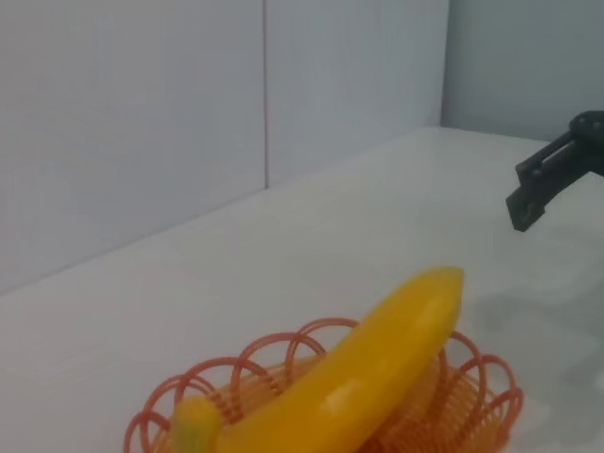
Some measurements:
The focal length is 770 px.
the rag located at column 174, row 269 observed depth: not in view
